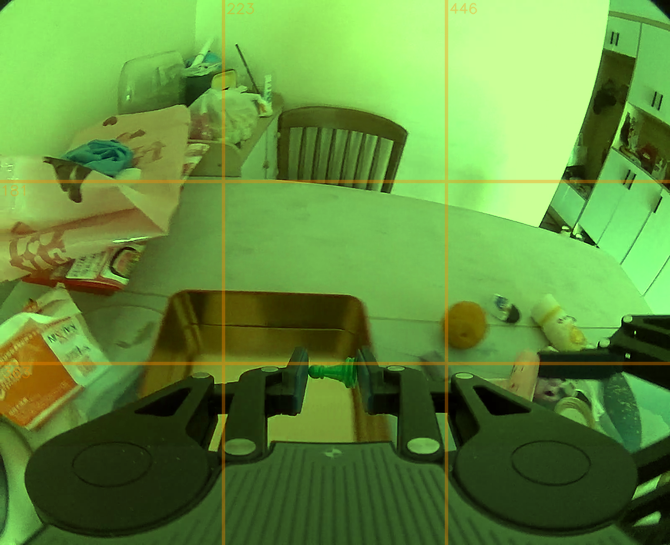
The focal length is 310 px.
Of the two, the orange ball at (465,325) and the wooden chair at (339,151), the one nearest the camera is the orange ball.
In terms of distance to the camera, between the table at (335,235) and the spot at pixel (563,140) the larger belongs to the spot at pixel (563,140).
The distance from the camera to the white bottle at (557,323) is 33.6 cm.
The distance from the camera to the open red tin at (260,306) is 29.4 cm.
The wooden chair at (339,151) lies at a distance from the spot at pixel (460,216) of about 66.0 cm.
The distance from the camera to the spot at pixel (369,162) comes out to 109.6 cm.
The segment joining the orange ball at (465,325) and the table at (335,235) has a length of 23.7 cm.
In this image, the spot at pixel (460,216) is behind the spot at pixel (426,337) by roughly 22.3 cm.
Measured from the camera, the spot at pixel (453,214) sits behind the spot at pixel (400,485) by 51.6 cm.
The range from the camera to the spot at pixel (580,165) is 222.2 cm.
